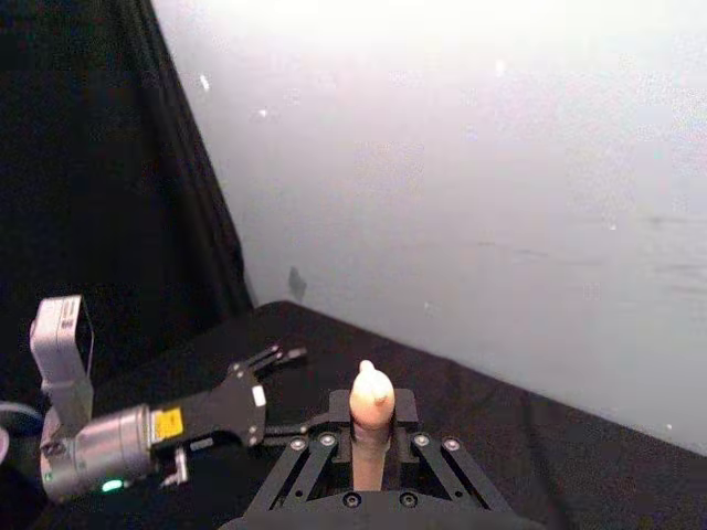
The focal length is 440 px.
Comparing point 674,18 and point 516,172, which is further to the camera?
point 516,172

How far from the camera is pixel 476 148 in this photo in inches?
17.71

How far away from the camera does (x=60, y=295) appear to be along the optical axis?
811mm

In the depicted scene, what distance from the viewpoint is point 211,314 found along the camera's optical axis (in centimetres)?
101.0

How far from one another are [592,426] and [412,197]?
31.9 cm

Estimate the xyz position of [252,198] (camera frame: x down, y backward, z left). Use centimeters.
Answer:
(-13.2, -85.6, 19.4)

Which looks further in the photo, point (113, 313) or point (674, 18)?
point (113, 313)

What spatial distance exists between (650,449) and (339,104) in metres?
0.515

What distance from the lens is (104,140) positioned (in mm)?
828

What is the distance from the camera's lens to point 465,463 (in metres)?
0.124

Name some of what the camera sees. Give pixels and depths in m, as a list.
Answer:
- cloth [331, 342]: 0.708 m

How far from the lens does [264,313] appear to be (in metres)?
0.868

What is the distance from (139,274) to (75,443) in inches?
24.67

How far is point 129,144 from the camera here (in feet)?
2.819

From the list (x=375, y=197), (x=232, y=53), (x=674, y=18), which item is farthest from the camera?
(x=232, y=53)

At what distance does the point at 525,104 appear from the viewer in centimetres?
39.5

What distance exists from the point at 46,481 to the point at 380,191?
45.4 centimetres

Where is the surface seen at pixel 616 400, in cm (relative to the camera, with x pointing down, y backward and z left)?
(13.8, -44.0, -27.1)
